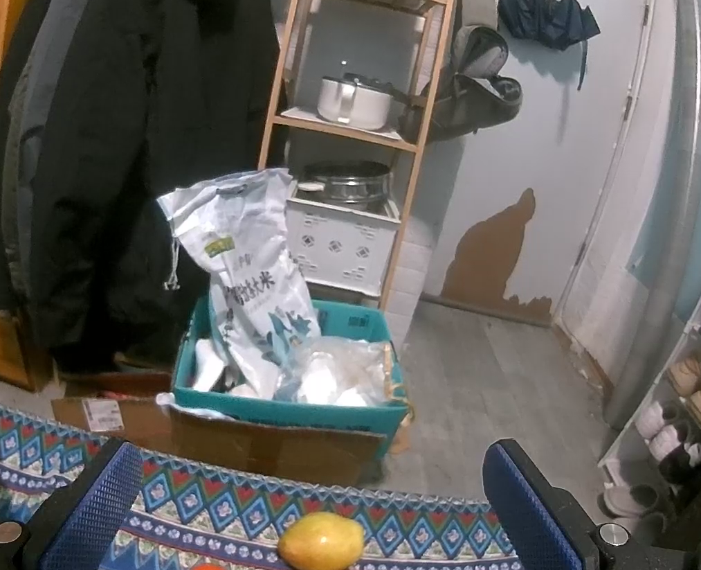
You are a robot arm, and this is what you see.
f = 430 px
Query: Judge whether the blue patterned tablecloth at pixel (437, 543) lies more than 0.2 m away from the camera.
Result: Yep.
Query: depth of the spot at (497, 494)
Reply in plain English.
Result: The photo places the spot at (497, 494) at a depth of 0.095 m.
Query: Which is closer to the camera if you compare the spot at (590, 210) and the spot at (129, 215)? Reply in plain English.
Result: When the spot at (590, 210) and the spot at (129, 215) are compared by distance to the camera, the closer is the spot at (129, 215).
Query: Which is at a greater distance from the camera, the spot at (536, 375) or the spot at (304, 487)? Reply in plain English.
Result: Out of the spot at (536, 375) and the spot at (304, 487), the one further from the camera is the spot at (536, 375).
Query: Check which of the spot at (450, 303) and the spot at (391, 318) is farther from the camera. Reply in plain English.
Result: Of the spot at (450, 303) and the spot at (391, 318), the one farther from the camera is the spot at (450, 303).
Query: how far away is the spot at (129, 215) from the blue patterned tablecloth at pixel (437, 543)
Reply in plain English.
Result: The distance of the blue patterned tablecloth at pixel (437, 543) from the spot at (129, 215) is about 0.657 m.
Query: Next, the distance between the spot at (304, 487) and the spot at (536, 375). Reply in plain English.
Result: The 3D distance between the spot at (304, 487) and the spot at (536, 375) comes to 1.303 m.
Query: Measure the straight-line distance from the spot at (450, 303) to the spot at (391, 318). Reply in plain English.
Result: In the real scene, the spot at (450, 303) and the spot at (391, 318) are separated by 0.605 m, point to point.
